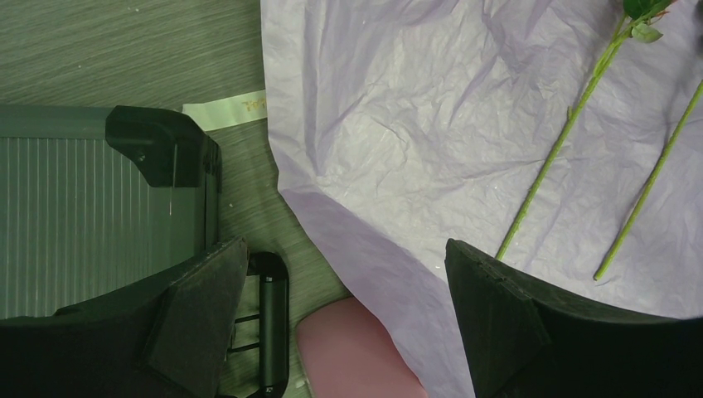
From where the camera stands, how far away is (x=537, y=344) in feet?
0.249

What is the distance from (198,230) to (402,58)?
22.2 cm

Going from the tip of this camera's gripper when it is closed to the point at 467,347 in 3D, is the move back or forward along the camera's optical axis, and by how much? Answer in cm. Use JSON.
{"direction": "back", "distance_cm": 2.7}

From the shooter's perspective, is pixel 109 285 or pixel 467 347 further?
pixel 109 285

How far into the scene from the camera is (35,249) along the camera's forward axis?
0.667 feet

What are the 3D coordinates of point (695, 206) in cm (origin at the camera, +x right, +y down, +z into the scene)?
(40.1, 0.8, 41.2)

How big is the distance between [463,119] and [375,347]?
230 millimetres

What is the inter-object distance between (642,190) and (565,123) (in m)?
0.123

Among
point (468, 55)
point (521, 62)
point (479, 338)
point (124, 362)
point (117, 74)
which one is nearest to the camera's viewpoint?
point (124, 362)

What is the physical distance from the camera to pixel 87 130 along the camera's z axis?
0.680 ft

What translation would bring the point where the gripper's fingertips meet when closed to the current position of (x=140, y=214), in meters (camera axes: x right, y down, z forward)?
(-0.123, -0.009, 0.063)

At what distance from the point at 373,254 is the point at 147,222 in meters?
0.168

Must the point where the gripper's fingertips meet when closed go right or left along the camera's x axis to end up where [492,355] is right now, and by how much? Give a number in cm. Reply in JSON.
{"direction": "right", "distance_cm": 4.3}

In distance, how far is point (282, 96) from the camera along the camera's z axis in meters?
0.273

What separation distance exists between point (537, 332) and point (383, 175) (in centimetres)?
26.3

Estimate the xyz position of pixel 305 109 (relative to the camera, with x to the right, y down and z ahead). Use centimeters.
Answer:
(-3.7, -7.1, 28.5)

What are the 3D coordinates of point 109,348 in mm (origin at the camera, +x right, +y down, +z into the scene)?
(-44, 27, 64)

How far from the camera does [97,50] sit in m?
0.303

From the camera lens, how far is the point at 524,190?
0.372 metres

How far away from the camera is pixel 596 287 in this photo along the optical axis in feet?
1.260

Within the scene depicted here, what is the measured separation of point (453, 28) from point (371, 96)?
9.9cm

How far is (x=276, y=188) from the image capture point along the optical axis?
32.8 cm

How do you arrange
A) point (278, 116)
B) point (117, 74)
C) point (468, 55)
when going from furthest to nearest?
point (468, 55) > point (117, 74) > point (278, 116)

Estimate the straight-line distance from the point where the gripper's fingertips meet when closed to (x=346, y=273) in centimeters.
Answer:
11.5

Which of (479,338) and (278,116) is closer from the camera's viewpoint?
(479,338)

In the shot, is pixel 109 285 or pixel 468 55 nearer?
pixel 109 285

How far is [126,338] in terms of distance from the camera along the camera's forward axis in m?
0.069
